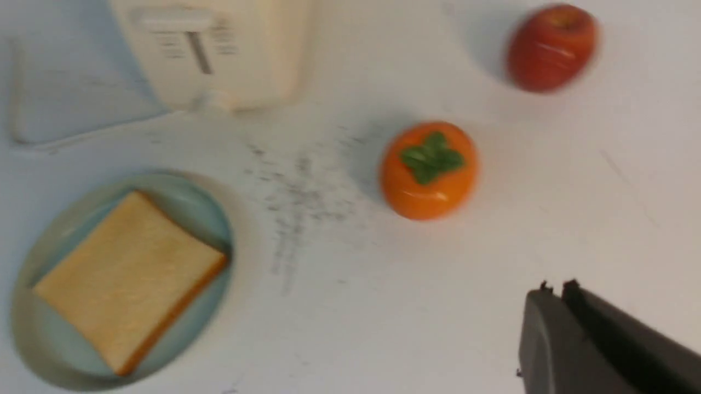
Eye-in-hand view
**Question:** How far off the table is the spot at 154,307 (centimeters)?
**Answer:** About 2.0 cm.

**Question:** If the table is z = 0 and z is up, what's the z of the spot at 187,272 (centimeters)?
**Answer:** About 2.4 cm.

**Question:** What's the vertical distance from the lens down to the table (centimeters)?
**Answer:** About 40.5 cm.

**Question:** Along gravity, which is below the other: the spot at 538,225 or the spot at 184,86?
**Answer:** The spot at 538,225.

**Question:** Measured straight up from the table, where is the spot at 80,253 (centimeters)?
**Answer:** About 1.8 cm.

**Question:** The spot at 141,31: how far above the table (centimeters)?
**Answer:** About 12.9 cm.

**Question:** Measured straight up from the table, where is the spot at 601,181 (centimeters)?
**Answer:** About 0.0 cm.

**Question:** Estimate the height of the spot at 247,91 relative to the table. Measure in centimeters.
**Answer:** About 5.4 cm.

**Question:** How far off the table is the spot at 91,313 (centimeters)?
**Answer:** About 2.1 cm.

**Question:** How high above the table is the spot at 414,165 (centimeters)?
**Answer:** About 5.7 cm.

